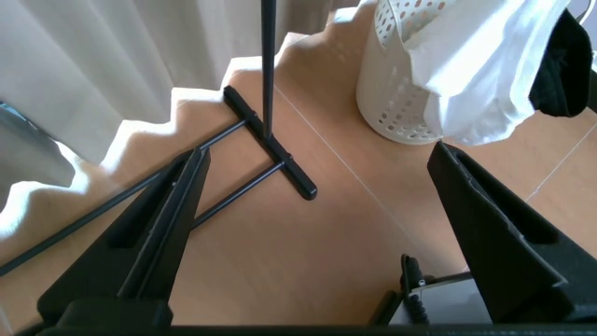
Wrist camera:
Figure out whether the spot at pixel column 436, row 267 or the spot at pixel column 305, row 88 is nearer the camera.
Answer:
the spot at pixel column 436, row 267
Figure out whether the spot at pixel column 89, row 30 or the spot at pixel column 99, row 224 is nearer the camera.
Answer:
the spot at pixel column 89, row 30
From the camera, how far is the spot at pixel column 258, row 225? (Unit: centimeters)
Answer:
77.6 cm
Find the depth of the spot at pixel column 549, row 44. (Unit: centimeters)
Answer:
63.6 cm
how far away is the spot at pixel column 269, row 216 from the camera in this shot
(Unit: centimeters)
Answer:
78.8 cm
